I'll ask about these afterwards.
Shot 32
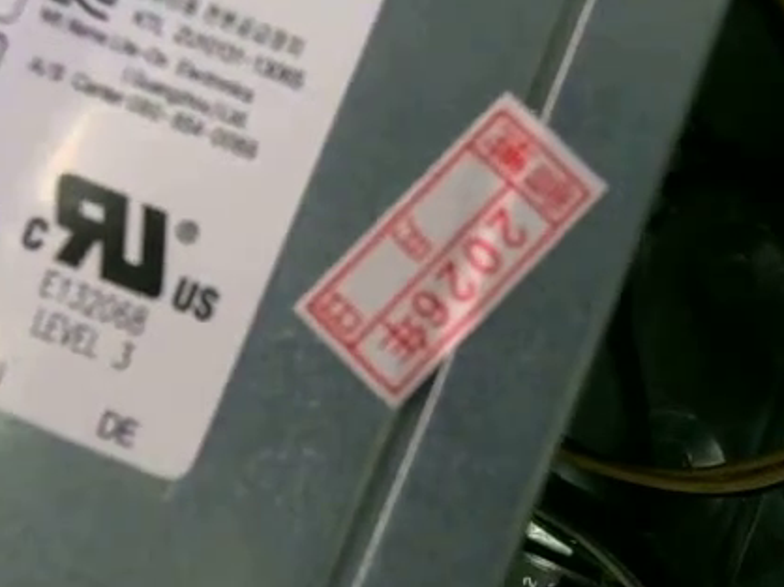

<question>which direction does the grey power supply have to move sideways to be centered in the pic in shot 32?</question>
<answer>right</answer>
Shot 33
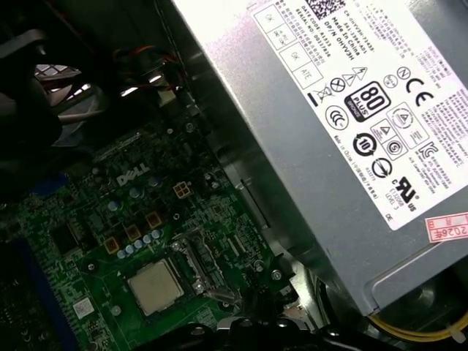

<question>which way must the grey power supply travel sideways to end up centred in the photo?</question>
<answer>left</answer>
